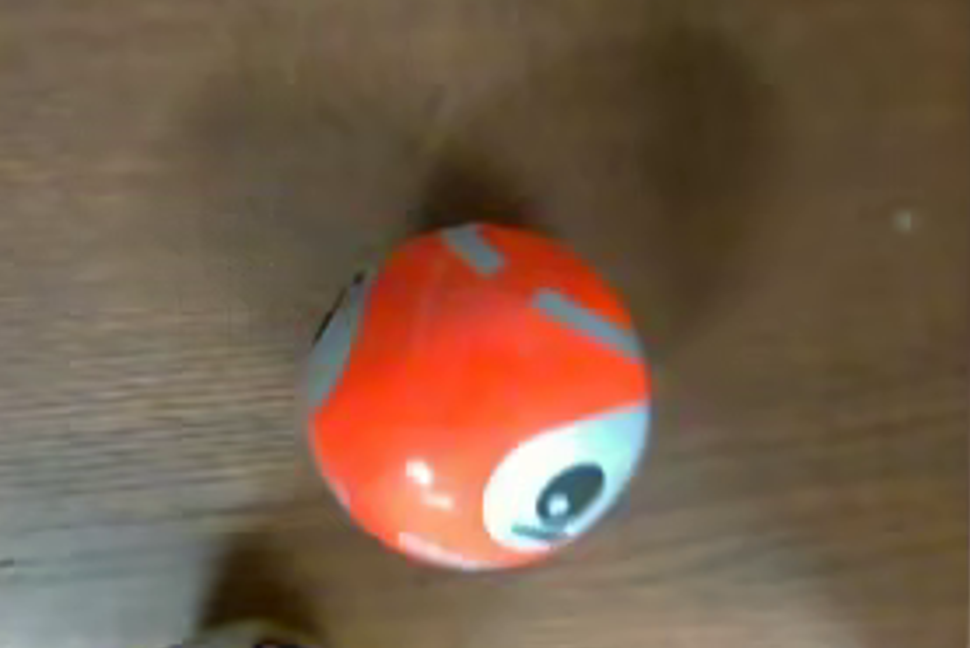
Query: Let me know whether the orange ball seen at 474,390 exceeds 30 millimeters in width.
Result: yes
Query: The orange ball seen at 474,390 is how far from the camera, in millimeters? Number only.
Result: 175
